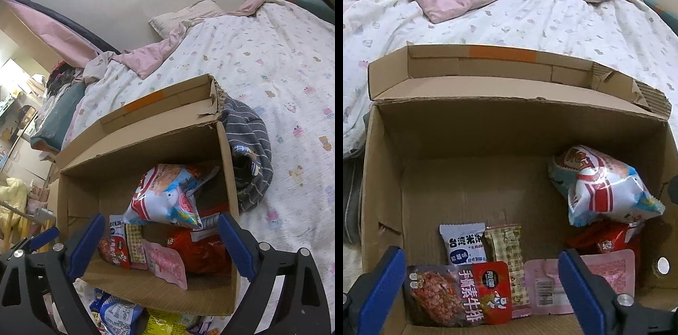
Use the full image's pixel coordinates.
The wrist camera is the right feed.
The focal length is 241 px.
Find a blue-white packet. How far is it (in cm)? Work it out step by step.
Location: (464, 244)
Endpoints: (462, 224), (464, 264)
Apparent size = √((464 − 462)² + (264 − 224)²) = 40 px
Actual size ≈ 3.9 cm
Distance = focal length × actual size / apparent size = 241 × 3.9 / 40 = 23.5 cm
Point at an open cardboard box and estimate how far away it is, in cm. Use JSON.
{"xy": [511, 94], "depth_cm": 17.4}
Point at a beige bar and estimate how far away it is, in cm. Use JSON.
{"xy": [505, 250], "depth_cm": 22.5}
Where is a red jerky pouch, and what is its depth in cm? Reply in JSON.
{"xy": [459, 296], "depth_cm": 19.8}
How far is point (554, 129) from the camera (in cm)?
21.0
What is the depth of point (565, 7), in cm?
61.1
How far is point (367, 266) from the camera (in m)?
0.125
